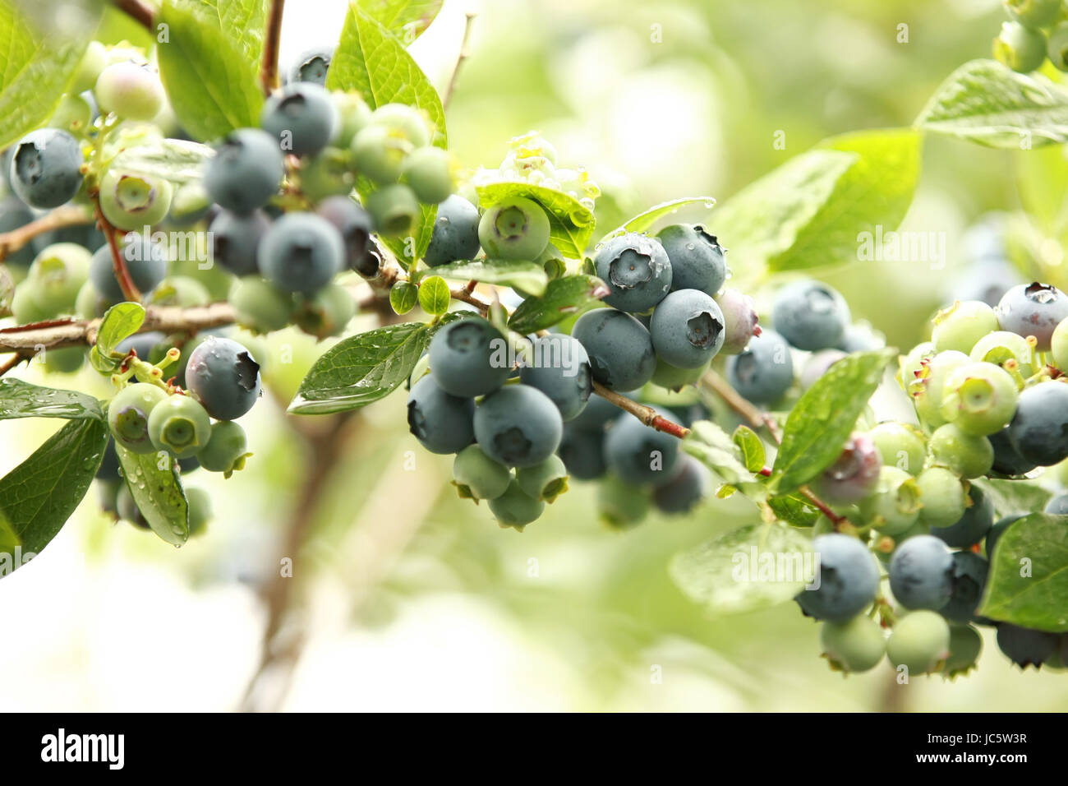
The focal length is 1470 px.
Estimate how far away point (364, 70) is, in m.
0.229
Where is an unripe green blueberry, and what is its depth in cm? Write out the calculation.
Pixel: (935, 386)
Endpoints: (921, 422), (950, 349)
Size in the image = sqrt((950 - 921)**2 + (422 - 349)**2) = 79 px
Actual size ~ 1.3 cm
Depth = focal length * actual size / size in the image = 1470 * 1.3 / 79 = 24.2 cm
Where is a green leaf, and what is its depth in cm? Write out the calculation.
Pixel: (823, 201)
Endpoints: (732, 251), (918, 154)
Size in the image = sqrt((918 - 732)**2 + (251 - 154)**2) = 210 px
Actual size ~ 4.1 cm
Depth = focal length * actual size / size in the image = 1470 * 4.1 / 210 = 28.7 cm
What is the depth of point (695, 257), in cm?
24.2
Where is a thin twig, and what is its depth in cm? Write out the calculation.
Pixel: (460, 57)
Endpoints: (445, 108), (473, 13)
Size in the image = sqrt((473 - 445)**2 + (108 - 13)**2) = 99 px
Actual size ~ 1.9 cm
Depth = focal length * actual size / size in the image = 1470 * 1.9 / 99 = 28.2 cm
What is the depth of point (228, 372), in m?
0.241
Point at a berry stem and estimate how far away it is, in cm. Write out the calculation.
Pixel: (117, 258)
Endpoints: (96, 200), (135, 302)
Size in the image = sqrt((135 - 96)**2 + (302 - 200)**2) = 109 px
Actual size ~ 1.9 cm
Depth = focal length * actual size / size in the image = 1470 * 1.9 / 109 = 25.6 cm
